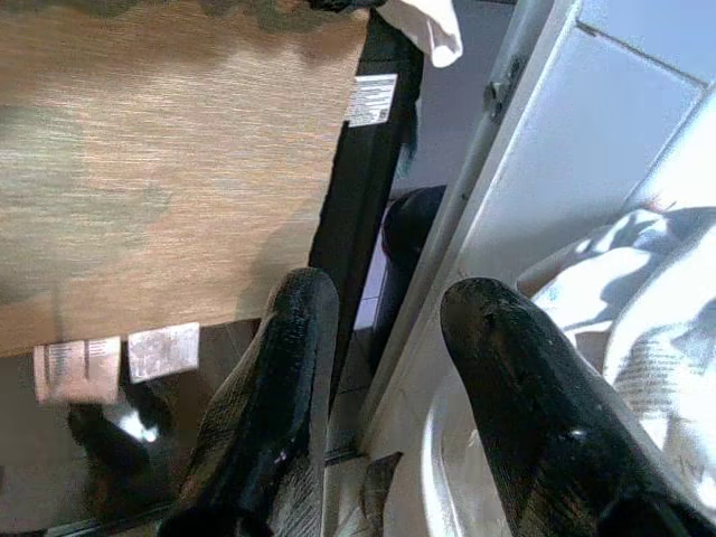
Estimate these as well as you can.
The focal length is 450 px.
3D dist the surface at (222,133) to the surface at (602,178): 288 mm
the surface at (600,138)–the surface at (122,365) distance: 466 mm
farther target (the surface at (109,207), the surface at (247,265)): The surface at (247,265)
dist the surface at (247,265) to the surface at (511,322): 378 mm
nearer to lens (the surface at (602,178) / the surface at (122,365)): The surface at (602,178)
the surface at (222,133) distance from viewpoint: 338 mm
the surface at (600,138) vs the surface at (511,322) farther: The surface at (600,138)
